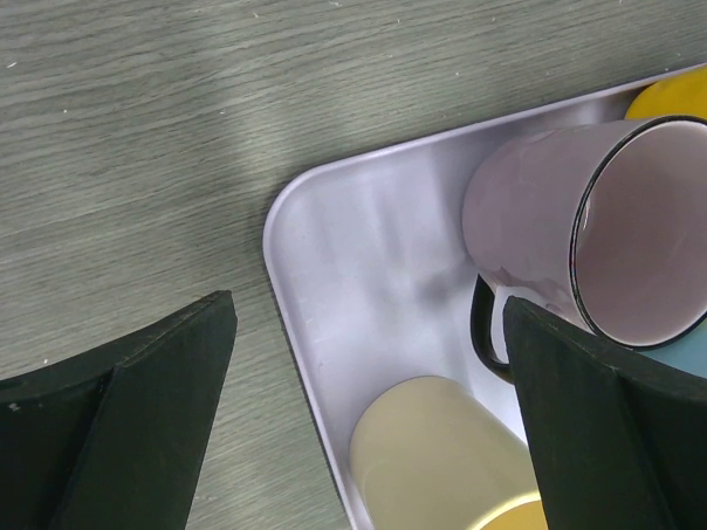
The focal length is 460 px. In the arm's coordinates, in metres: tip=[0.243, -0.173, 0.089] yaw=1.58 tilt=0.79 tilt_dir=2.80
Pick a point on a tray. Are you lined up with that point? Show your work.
Tray: pixel (372, 273)
Spot straight below the gripper: (319, 264)
Gap right in the image: about 0.027 m
Gap up in the image: about -0.005 m
Image right, in the arm's axes = (cos(yaw), sin(yaw)) = (cos(1.58), sin(1.58)) = (-0.009, 1.000)
Image up, in the arm's axes = (-sin(yaw), cos(yaw)) = (-1.000, -0.009)
Move = gap right * image right + gap up * image up = 0.027 * (-0.009, 1.000) + (-0.005) * (-1.000, -0.009) = (0.005, 0.027) m
Target = tip + move = (0.243, -0.173) + (0.005, 0.027) = (0.248, -0.146) m
Distance to move = sqrt(0.005^2 + 0.027^2) = 0.027 m
Lined up (within 0.02 m)? 0.027 >= 0.02, so no
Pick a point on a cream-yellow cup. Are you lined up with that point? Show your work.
Cream-yellow cup: pixel (436, 465)
Spot straight below the gripper: (319, 264)
Gap right in the image: about 0.034 m
Gap up in the image: about -0.073 m
Image right, in the arm's axes = (cos(yaw), sin(yaw)) = (cos(1.58), sin(1.58)) = (-0.009, 1.000)
Image up, in the arm's axes = (-sin(yaw), cos(yaw)) = (-1.000, -0.009)
Move = gap right * image right + gap up * image up = 0.034 * (-0.009, 1.000) + (-0.073) * (-1.000, -0.009) = (0.073, 0.035) m
Target = tip + move = (0.243, -0.173) + (0.073, 0.035) = (0.316, -0.138) m
Distance to move = sqrt(0.073^2 + 0.035^2) = 0.081 m
Lined up (within 0.02 m)? 0.081 >= 0.02, so no
